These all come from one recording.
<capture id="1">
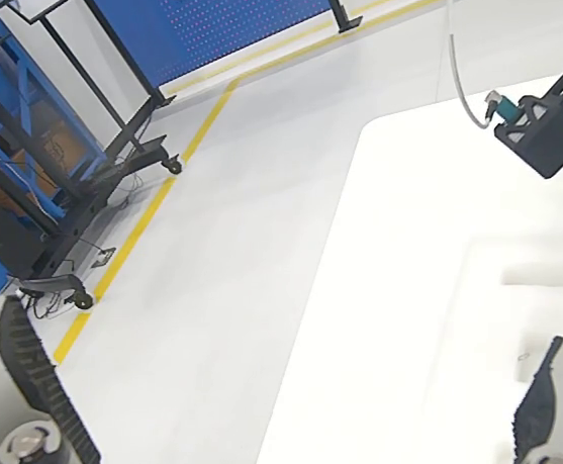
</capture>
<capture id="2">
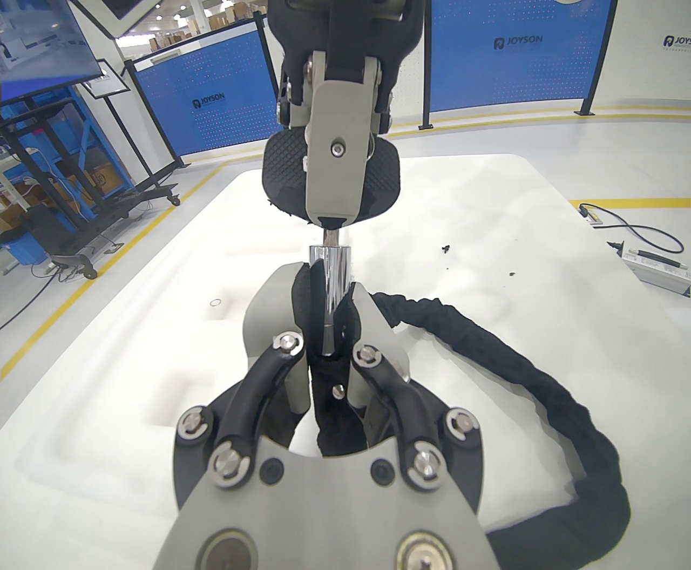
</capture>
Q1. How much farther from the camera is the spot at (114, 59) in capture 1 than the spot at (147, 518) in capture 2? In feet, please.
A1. 11.9

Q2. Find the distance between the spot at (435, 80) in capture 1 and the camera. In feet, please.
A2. 7.2

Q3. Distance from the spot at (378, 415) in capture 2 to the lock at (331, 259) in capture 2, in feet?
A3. 0.2

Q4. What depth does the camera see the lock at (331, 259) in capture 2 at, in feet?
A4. 0.4

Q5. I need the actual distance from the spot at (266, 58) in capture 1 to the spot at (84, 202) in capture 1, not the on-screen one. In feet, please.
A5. 5.5

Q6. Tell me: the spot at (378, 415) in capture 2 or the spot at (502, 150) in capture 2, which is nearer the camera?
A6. spot at (378, 415) in capture 2

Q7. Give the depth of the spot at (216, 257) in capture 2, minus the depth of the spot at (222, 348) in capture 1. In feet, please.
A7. -3.9

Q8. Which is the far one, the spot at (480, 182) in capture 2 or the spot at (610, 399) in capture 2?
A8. spot at (480, 182) in capture 2

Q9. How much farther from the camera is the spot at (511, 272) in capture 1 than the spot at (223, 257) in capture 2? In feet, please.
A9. 0.4

